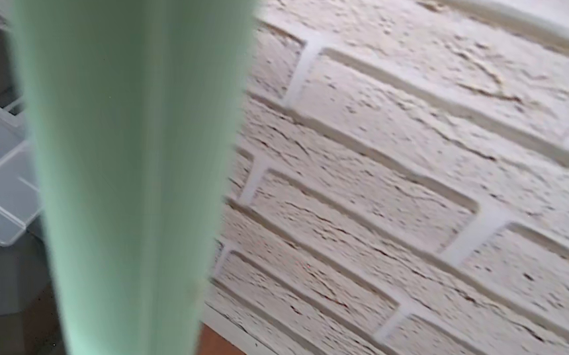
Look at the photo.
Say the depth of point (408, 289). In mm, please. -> Approximately 318 mm
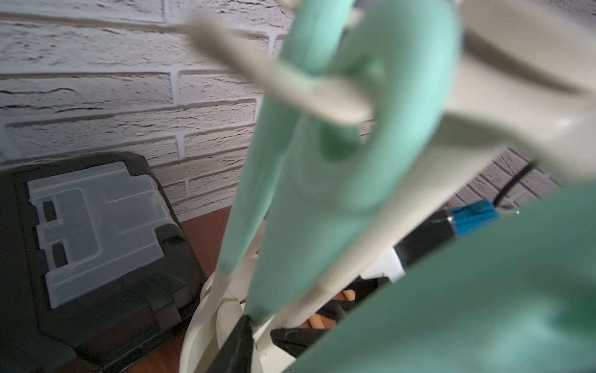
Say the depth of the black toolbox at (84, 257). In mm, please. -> Approximately 195 mm
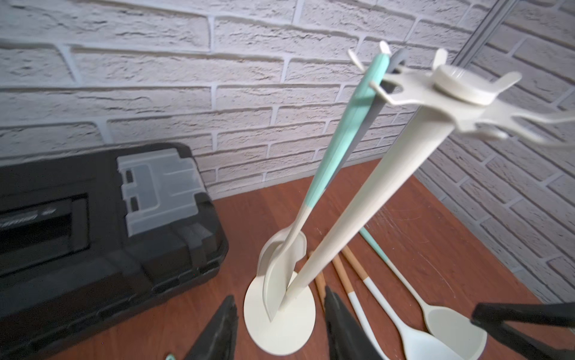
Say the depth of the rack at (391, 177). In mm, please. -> Approximately 122 mm
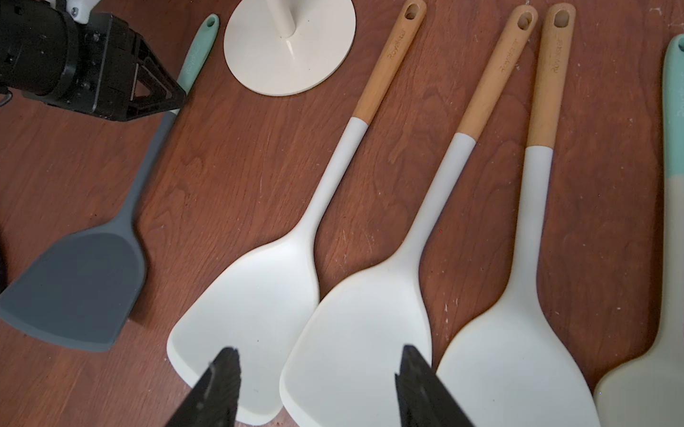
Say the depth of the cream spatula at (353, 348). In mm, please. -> Approximately 225 mm
